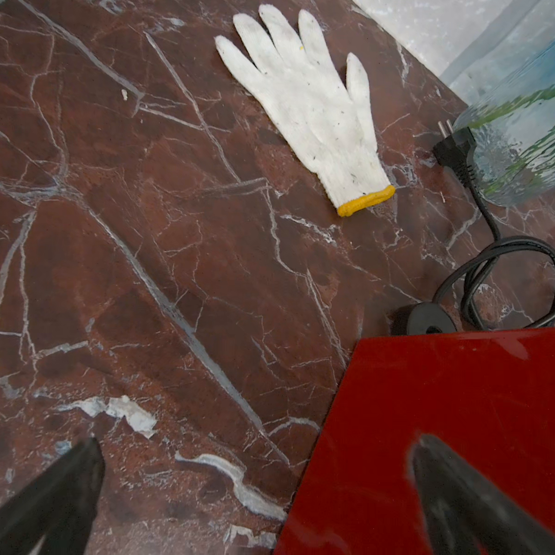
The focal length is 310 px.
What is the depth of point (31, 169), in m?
0.202
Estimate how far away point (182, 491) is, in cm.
18.8
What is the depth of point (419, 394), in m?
0.178
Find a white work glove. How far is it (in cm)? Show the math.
Pixel: (319, 112)
Opposite edges: (270, 34), (392, 194)
Span in pixels = sqrt((392 - 270)^2 + (194 - 34)^2) = 201 px
Actual span: about 18.7 cm
Distance from the camera = focal length * actual span / span in pixels = 310 * 18.7 / 201 = 28.8 cm
